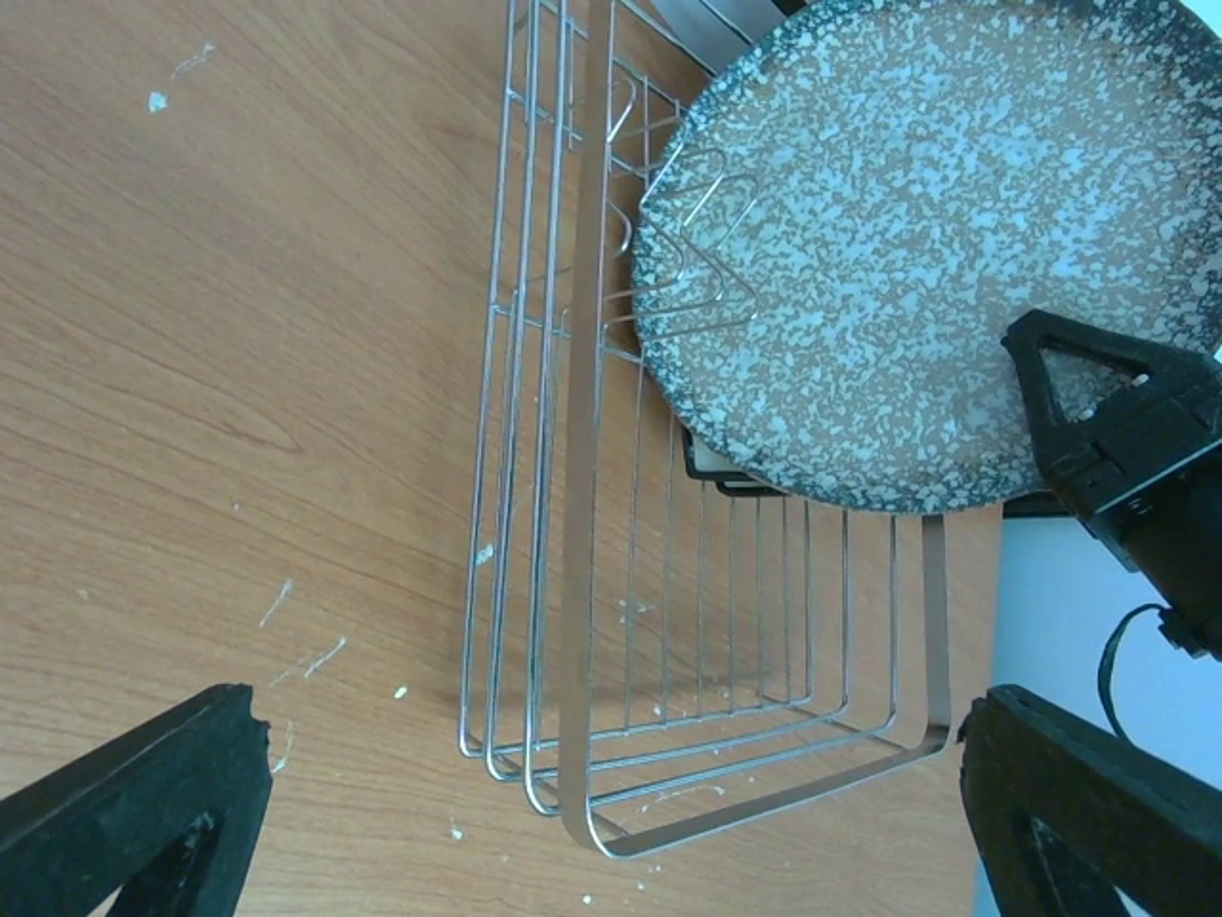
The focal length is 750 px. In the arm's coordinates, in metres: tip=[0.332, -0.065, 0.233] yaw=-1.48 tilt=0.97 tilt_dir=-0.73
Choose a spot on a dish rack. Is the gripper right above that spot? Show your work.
Dish rack: at (697, 660)
Where the gripper would land: (129, 645)
Gap right in the picture ≈ 0.307 m
Gap up in the picture ≈ -0.024 m
Picture right, in the arm's axes = (cos(yaw), sin(yaw)) = (cos(-1.48), sin(-1.48)) = (0.091, -0.996)
Picture up, in the arm's axes = (-sin(yaw), cos(yaw)) = (0.996, 0.091)
Move = gap right × picture right + gap up × picture up = 0.307 × (0.091, -0.996) + (-0.024) × (0.996, 0.091) = (0.004, -0.308) m
Target = tip + move = (0.332, -0.065) + (0.004, -0.308) = (0.336, -0.373) m
Length of the move = √(0.004² + (-0.308)²) = 0.308 m
Lined up (within 0.02 m)? 0.308 ≥ 0.02, so no
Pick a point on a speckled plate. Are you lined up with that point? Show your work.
Speckled plate: at (905, 176)
Where the gripper would land: (129, 645)
Gap right in the picture ≈ 0.274 m
Gap up in the picture ≈ 0.218 m
Picture right, in the arm's axes = (cos(yaw), sin(yaw)) = (cos(-1.48), sin(-1.48)) = (0.091, -0.996)
Picture up, in the arm's axes = (-sin(yaw), cos(yaw)) = (0.996, 0.091)
Move = gap right × picture right + gap up × picture up = 0.274 × (0.091, -0.996) + 0.218 × (0.996, 0.091) = (0.242, -0.253) m
Target = tip + move = (0.332, -0.065) + (0.242, -0.253) = (0.574, -0.318) m
Length of the move = √(0.242² + (-0.253)²) = 0.350 m
Lined up (within 0.02 m)? 0.350 ≥ 0.02, so no
